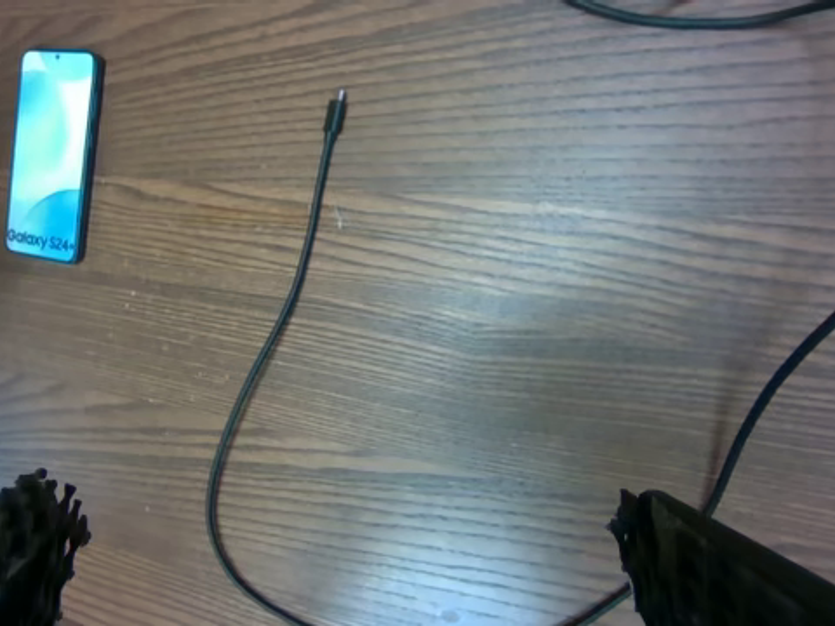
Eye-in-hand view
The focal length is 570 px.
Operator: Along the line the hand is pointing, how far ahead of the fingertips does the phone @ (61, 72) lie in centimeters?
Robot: 38.2 centimetres
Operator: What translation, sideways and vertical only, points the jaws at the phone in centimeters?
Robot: 22.3 centimetres to the left, then 5.9 centimetres up
